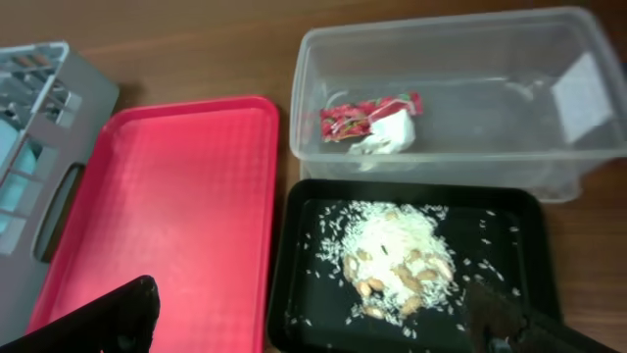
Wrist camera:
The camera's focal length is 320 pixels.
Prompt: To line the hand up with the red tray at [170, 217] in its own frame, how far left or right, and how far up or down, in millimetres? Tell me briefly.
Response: It's 191 millimetres to the left and 158 millimetres down.

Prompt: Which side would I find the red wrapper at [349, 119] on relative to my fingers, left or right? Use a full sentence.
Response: Relative to my fingers, the red wrapper at [349, 119] is on my right.

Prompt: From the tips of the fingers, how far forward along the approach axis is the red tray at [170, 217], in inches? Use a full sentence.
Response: The red tray at [170, 217] lies ahead of the gripper tips, along the gripper axis, by 11.6 inches.

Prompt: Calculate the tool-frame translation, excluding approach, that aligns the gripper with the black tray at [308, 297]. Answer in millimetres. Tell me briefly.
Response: It's 4 millimetres to the left and 200 millimetres down.

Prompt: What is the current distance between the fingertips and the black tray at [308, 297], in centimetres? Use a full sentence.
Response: From the end effector fingertips to the black tray at [308, 297] it is 27.9 centimetres.

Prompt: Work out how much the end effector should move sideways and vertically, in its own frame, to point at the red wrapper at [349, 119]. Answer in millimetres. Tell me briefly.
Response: You'd move 49 millimetres to the right and 37 millimetres down.

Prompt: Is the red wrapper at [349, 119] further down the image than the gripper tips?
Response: No.

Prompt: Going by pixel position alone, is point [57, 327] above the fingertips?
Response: No.

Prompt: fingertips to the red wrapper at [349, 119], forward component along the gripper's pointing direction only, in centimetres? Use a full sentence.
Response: Measured along the approach axis, the fingertips are short of the red wrapper at [349, 119] by 34.7 centimetres.

